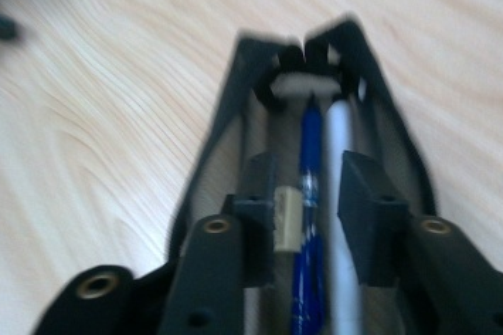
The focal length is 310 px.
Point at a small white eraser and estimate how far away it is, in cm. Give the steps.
Location: (286, 195)
Edge pixels: (286, 250), (289, 186)
Size in pixels = sqrt((289 - 286)**2 + (250 - 186)**2) = 64 px
Actual size ~ 3.3 cm
Distance from the camera = focal length * actual size / size in pixels = 310 * 3.3 / 64 = 16.0 cm
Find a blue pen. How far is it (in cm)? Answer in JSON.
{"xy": [308, 254], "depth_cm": 15.9}
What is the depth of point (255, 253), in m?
0.080
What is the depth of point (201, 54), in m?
0.232
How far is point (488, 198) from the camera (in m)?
0.167
